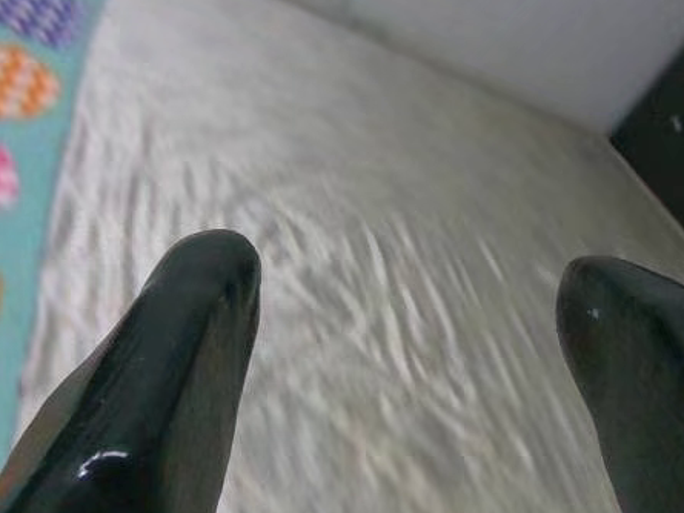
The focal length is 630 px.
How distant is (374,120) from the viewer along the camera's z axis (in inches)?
39.77

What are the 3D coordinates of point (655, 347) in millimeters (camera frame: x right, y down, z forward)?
(38, 11, 73)

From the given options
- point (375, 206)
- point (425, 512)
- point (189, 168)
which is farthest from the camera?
point (375, 206)

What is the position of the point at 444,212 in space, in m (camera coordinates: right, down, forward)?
(0.150, -0.064, 0.899)

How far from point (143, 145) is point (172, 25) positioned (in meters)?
0.314

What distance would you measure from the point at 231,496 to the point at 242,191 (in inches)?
14.21

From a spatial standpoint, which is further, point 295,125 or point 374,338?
point 295,125

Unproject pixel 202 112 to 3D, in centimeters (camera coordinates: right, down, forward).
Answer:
(-17.7, -18.2, 78.8)

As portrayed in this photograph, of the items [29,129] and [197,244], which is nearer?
[197,244]

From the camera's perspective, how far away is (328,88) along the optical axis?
3.324ft

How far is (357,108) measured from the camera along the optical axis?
3.331ft

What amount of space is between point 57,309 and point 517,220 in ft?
2.361

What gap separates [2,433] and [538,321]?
2.035 ft

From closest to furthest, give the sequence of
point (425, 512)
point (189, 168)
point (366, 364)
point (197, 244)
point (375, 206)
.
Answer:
point (197, 244), point (425, 512), point (366, 364), point (189, 168), point (375, 206)

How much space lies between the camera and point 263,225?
0.688 metres

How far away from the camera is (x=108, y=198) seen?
0.607 m

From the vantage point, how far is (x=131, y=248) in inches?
22.72

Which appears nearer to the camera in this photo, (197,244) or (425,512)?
(197,244)

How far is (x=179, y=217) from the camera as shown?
0.634 metres

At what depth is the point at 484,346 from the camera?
71.5cm

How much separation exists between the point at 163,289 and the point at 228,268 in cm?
1.1

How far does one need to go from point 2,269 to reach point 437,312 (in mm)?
439

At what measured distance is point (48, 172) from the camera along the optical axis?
58.8 cm
